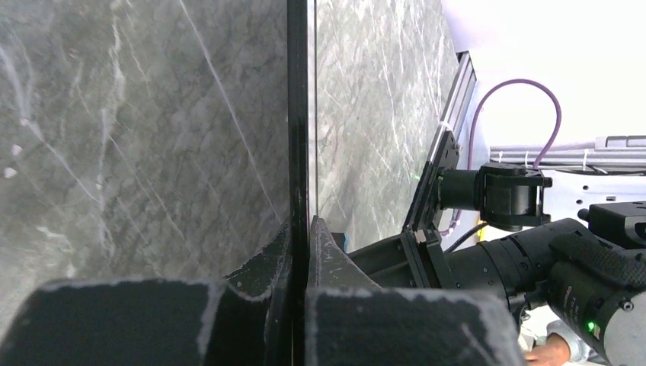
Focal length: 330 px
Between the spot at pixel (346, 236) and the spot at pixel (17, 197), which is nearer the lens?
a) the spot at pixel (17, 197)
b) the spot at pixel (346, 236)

a) the spot at pixel (17, 197)

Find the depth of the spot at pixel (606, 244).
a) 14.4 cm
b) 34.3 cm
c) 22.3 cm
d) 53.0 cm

c) 22.3 cm

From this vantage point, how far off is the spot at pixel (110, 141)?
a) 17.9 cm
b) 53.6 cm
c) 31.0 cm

a) 17.9 cm

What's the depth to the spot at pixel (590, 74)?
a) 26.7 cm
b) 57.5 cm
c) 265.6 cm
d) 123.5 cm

b) 57.5 cm

